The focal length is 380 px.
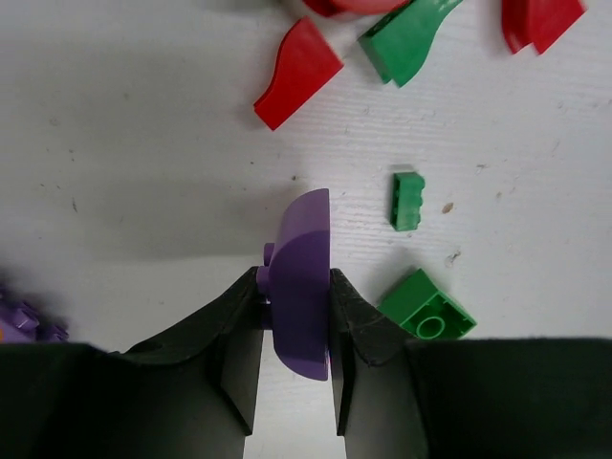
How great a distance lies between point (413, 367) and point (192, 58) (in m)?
0.126

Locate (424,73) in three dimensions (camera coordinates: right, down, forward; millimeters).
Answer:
(43, -61, 140)

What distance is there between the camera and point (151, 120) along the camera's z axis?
0.434 feet

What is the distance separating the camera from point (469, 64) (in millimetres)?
141

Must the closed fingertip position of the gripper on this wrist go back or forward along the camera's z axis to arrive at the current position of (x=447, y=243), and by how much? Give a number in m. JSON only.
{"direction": "forward", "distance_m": 0.027}

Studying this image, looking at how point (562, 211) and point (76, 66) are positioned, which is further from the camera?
point (562, 211)

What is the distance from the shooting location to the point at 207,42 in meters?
0.124

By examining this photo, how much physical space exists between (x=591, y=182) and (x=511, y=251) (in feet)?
0.156

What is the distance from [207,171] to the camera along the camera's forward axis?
144 millimetres

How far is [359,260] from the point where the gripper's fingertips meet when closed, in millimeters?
37

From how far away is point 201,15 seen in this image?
0.121m

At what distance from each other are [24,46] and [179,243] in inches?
3.22

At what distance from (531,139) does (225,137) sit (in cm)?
12.8

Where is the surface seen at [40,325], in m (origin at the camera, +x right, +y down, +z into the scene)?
(-0.117, 0.039, 0.161)

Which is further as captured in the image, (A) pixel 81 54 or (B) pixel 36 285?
(B) pixel 36 285

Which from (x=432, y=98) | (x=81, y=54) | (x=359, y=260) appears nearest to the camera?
(x=81, y=54)

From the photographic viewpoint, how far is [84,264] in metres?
0.152

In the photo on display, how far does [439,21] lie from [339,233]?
87mm

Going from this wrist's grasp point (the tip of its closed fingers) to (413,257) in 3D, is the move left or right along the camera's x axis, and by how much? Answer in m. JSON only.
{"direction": "right", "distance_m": 0.055}

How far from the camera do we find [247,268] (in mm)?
165

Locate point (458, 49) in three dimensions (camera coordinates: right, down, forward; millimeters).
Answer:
(56, -69, 138)

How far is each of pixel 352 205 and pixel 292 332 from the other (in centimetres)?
6.2

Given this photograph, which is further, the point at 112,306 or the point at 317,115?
the point at 112,306

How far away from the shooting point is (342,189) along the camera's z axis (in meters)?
0.156

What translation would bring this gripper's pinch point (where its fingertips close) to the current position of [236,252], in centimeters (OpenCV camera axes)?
(-2.5, -0.8, 1.2)

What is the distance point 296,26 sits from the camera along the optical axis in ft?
0.373

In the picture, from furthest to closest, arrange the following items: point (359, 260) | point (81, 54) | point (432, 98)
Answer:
point (359, 260)
point (432, 98)
point (81, 54)
